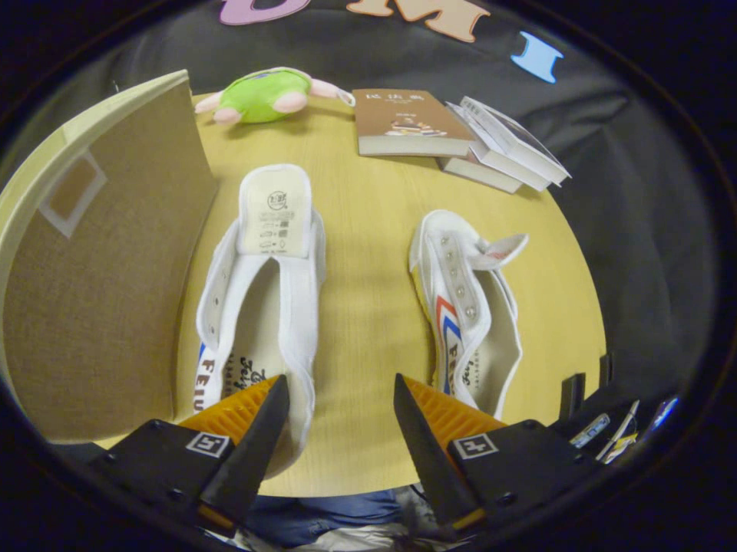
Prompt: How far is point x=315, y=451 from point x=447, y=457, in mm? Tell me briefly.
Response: The straight-line distance between point x=315, y=451 and point x=447, y=457 is 149 millimetres.

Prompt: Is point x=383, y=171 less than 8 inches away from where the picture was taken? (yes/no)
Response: no

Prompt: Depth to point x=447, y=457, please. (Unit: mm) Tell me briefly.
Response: Point x=447, y=457 is at a depth of 61 millimetres.

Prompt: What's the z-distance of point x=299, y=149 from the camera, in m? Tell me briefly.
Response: Point x=299, y=149 appears at a camera distance of 0.299 metres.

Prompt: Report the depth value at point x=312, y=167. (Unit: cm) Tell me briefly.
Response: Along the camera's viewing axis, point x=312, y=167 is 28.8 centimetres out.

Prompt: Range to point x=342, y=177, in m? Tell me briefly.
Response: From the viewpoint of this photo, point x=342, y=177 is 0.294 metres away.

